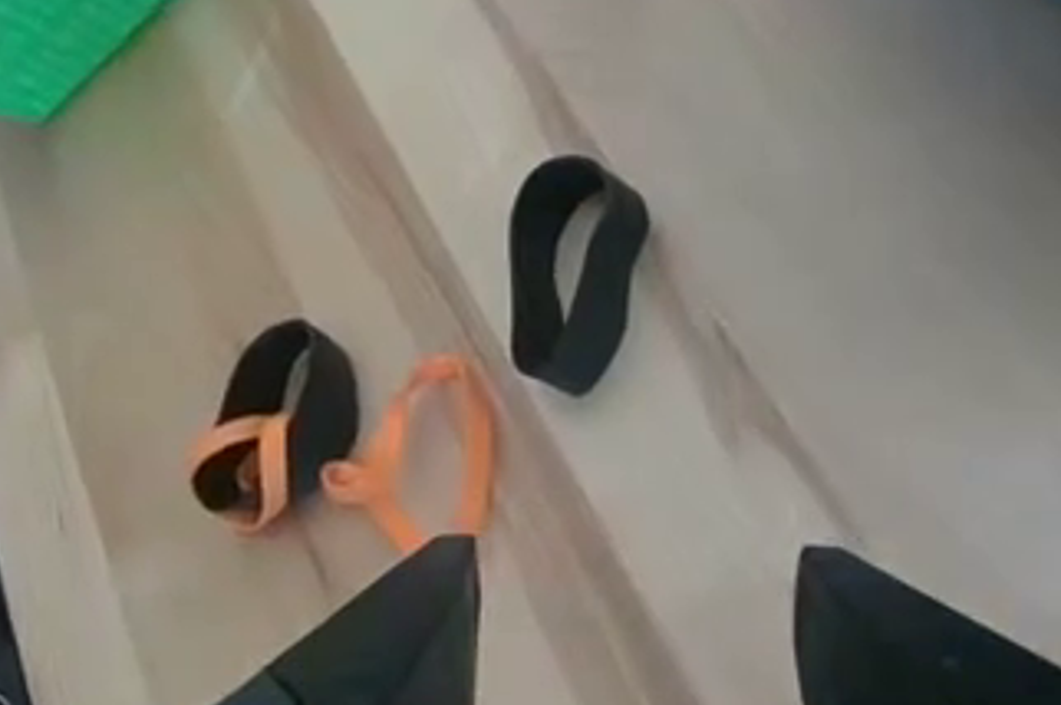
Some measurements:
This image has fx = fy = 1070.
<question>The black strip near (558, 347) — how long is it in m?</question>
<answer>Approximately 0.054 m.</answer>
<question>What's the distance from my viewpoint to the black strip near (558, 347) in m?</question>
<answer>Approximately 0.240 m.</answer>
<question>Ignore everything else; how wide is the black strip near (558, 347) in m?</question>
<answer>Approximately 0.028 m.</answer>
